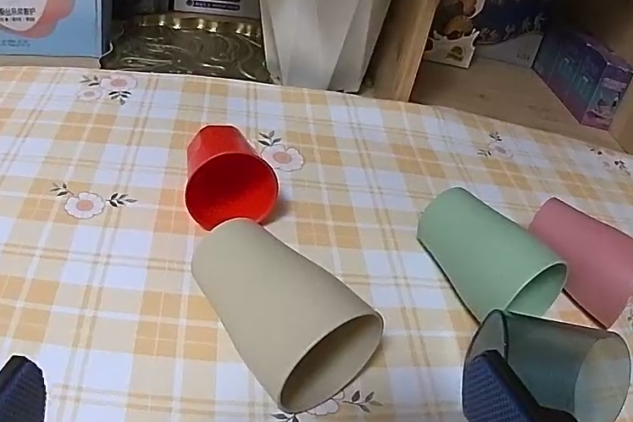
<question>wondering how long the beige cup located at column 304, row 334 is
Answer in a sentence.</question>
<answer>In the real world, the longest dimension of the beige cup located at column 304, row 334 is about 121 millimeters.</answer>
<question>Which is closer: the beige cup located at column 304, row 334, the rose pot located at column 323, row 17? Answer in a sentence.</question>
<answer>Comparing the beige cup located at column 304, row 334 with the rose pot located at column 323, row 17, the nearer to the camera is the beige cup.</answer>
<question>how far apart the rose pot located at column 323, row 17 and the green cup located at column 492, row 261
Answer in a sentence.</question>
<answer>Measured in 3D, the distance from the rose pot located at column 323, row 17 to the green cup located at column 492, row 261 is 322 millimeters.</answer>
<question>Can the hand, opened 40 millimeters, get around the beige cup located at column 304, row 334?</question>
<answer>No.</answer>
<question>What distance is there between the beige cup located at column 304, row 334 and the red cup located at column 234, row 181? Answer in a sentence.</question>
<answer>The direct distance between the beige cup located at column 304, row 334 and the red cup located at column 234, row 181 works out to 171 millimeters.</answer>
